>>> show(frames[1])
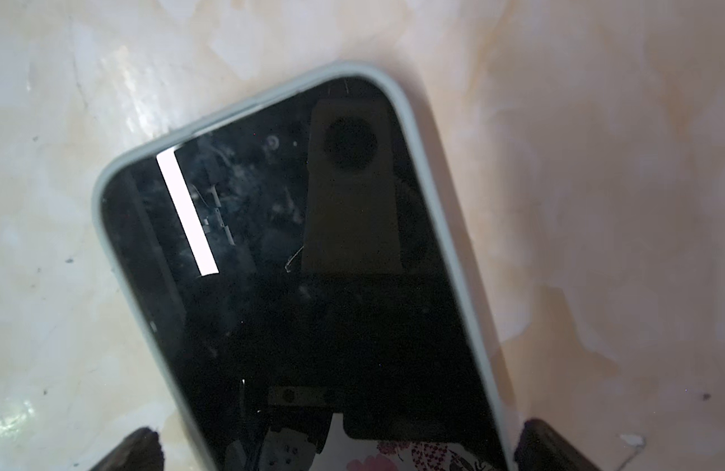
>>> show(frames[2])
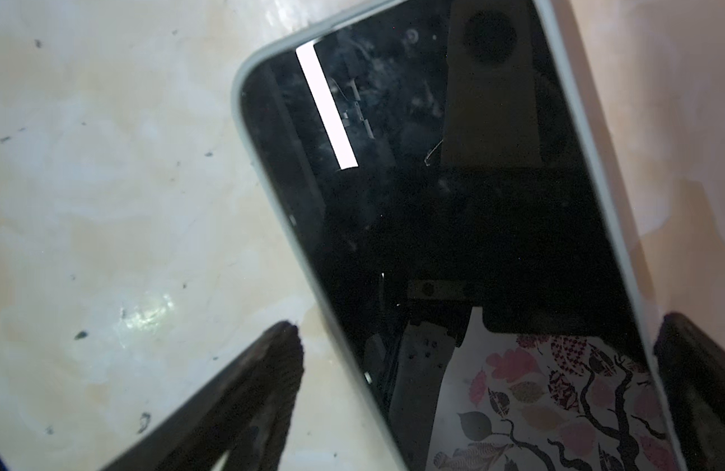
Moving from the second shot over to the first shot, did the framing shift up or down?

Up

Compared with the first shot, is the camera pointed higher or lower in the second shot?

Lower

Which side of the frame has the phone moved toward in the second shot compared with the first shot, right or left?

Right

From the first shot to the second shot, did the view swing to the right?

No

